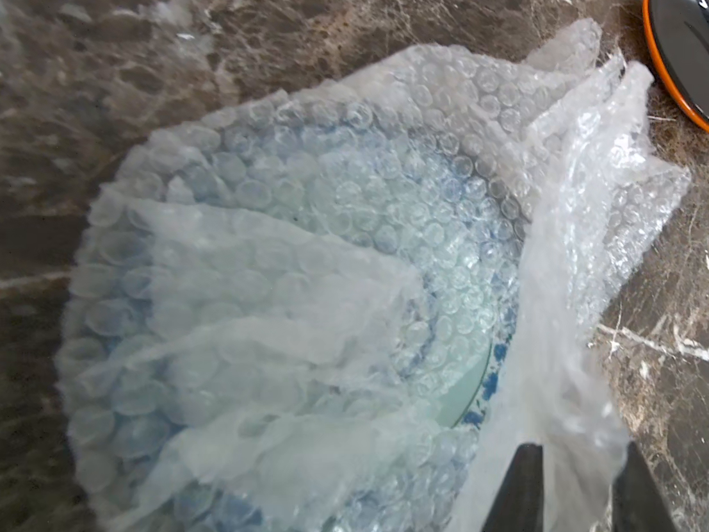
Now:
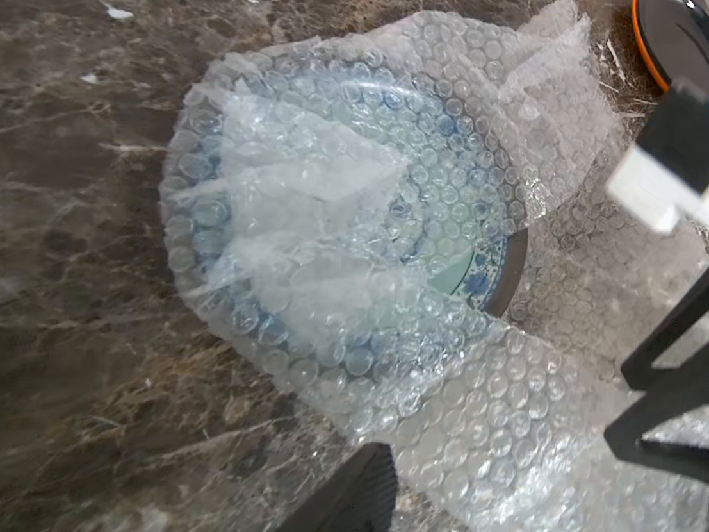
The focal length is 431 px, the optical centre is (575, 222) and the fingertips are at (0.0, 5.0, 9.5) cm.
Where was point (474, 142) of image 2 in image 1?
[487, 209]
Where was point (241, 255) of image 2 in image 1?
[188, 456]
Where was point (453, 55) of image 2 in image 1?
[462, 103]
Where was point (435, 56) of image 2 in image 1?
[437, 103]
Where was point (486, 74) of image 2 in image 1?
[501, 126]
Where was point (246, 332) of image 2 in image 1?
out of view
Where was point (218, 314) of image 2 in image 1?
out of view
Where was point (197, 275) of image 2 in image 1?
[123, 494]
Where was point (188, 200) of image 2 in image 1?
[104, 382]
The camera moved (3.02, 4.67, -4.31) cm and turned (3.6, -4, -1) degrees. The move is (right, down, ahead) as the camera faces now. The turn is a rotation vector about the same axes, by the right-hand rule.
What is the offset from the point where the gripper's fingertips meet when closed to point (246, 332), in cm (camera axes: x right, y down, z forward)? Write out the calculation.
Match in image 1: out of view, so can't triangulate
Depth: about 15.6 cm
Right of the camera: about -11.9 cm
Down from the camera: about 3.7 cm
From the fingertips = (right, down, depth) - fingertips = (-11.9, 3.7, 15.6) - (0.0, 5.0, 9.5) = (-11.9, -1.3, 6.1) cm
Between the fingers? no
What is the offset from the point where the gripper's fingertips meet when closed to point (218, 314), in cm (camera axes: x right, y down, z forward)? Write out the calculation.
Match in image 1: out of view, so can't triangulate
Depth: about 15.3 cm
Right of the camera: about -12.7 cm
Down from the camera: about 3.1 cm
From the fingertips = (right, down, depth) - fingertips = (-12.7, 3.1, 15.3) - (0.0, 5.0, 9.5) = (-12.7, -1.9, 5.8) cm
Between the fingers? no
